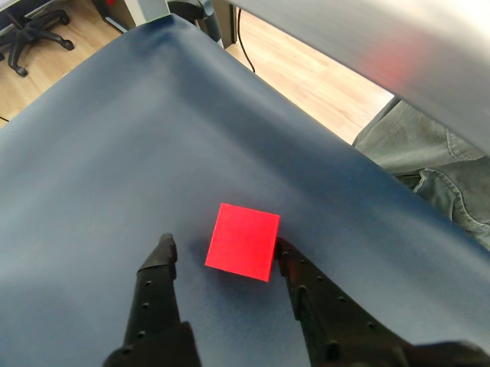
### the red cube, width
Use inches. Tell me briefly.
Side to side, the width of the red cube is about 1.5 inches.

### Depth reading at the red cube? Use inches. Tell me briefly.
The camera sees the red cube at a depth of 4.6 inches.

